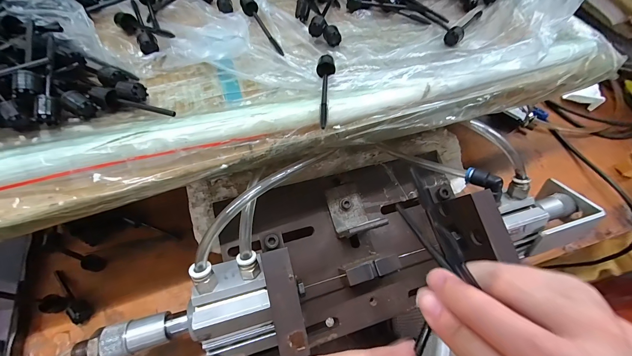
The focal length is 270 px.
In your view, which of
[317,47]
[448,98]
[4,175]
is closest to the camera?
[4,175]

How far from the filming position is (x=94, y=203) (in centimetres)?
17.1

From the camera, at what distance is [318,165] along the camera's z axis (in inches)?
11.87

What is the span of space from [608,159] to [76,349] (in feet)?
2.15

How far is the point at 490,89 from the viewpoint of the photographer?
234 mm

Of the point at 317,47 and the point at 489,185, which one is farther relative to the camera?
the point at 317,47

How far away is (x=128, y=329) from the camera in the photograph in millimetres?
193

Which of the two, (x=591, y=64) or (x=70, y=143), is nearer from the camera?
(x=70, y=143)

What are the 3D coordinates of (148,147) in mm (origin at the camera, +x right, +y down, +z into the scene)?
(-107, -20, 174)

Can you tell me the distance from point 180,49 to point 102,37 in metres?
0.08

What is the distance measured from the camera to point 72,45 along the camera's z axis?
215mm

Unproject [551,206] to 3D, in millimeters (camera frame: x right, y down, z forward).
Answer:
(240, 29, 278)

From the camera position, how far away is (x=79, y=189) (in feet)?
0.55

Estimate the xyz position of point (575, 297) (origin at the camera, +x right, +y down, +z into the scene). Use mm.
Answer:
(122, 56, 128)

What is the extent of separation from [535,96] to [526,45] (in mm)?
60

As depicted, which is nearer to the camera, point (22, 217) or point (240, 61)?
point (22, 217)

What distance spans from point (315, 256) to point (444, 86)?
18.7cm

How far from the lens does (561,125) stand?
435mm

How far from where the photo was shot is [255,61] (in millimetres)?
245

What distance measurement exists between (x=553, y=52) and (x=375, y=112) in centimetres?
19.8

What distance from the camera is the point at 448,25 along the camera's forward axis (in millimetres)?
291

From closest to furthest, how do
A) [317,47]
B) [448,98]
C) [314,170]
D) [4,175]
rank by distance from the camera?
[4,175], [448,98], [317,47], [314,170]

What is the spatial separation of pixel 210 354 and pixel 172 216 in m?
0.16
